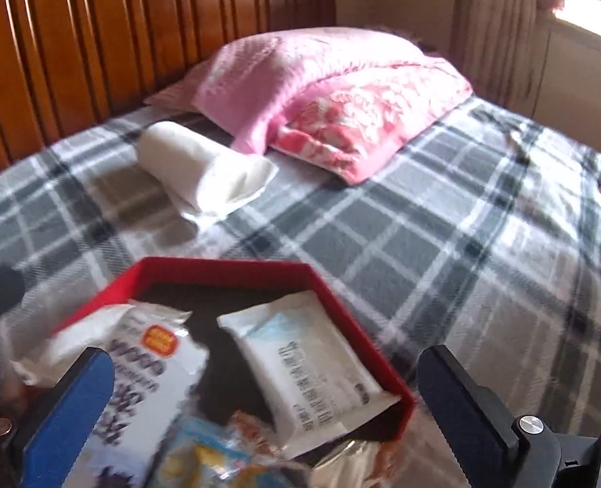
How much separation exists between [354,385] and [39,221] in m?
0.421

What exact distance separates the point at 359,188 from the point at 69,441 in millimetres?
431

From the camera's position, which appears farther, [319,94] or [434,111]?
[434,111]

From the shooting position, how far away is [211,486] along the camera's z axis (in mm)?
153

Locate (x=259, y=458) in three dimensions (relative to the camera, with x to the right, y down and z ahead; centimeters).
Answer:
(-2.1, 12.1, 17.8)

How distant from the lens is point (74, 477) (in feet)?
0.407

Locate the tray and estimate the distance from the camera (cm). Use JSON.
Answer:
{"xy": [219, 269], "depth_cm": 31.3}

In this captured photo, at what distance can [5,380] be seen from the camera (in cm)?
22.8

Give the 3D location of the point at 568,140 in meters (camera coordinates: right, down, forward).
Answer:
(0.653, -0.242, 0.669)

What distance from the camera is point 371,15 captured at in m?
1.340

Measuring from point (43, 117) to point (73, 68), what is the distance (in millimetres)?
105

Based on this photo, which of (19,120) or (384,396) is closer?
(384,396)

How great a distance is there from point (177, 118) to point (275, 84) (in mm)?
196

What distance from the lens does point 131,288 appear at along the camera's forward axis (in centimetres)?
30.0

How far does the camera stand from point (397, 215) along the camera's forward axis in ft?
1.366

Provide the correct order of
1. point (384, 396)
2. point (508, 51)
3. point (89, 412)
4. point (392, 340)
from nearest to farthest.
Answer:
1. point (89, 412)
2. point (384, 396)
3. point (392, 340)
4. point (508, 51)

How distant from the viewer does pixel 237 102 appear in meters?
0.519

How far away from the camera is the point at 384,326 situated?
0.305 m
